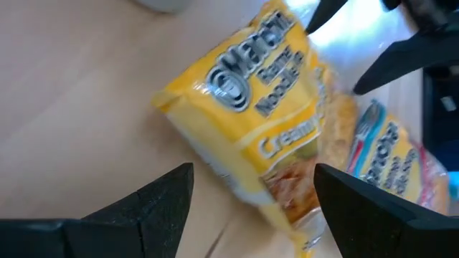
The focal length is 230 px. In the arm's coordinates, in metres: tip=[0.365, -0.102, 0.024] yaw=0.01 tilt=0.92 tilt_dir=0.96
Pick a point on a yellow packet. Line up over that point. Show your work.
Yellow packet: pixel (241, 103)
Where the gripper would land: (253, 172)
Error right in the picture ≈ -0.014 m
Error up in the picture ≈ 0.028 m
Picture right, in the arm's axes = (cos(yaw), sin(yaw)) = (cos(0.01), sin(0.01)) = (1.000, 0.010)
Picture up, in the arm's axes = (-sin(yaw), cos(yaw)) = (-0.010, 1.000)
Move = error right · picture right + error up · picture up = -0.014 · (1.000, 0.010) + 0.028 · (-0.010, 1.000) = (-0.014, 0.028) m
Target = tip + move = (0.365, -0.102) + (-0.014, 0.028) = (0.351, -0.074) m
Distance to move = √((-0.014)² + 0.028²) = 0.031 m
Lined up before the move (within 0.02 m)? 0.031 ≥ 0.02, so no
